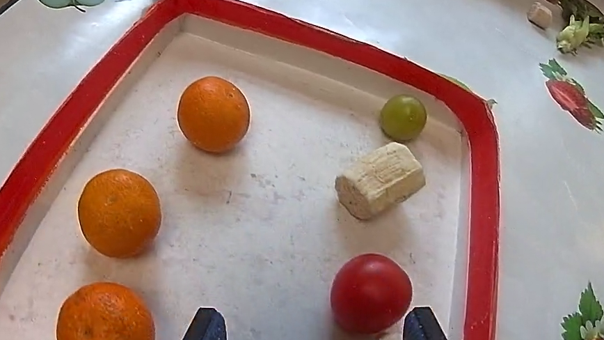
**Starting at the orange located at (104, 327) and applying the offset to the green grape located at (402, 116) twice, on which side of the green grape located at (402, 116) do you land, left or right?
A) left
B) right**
B

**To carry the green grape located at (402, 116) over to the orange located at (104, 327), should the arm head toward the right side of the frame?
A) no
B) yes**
A

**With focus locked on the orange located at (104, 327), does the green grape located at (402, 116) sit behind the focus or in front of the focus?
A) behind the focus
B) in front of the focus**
A

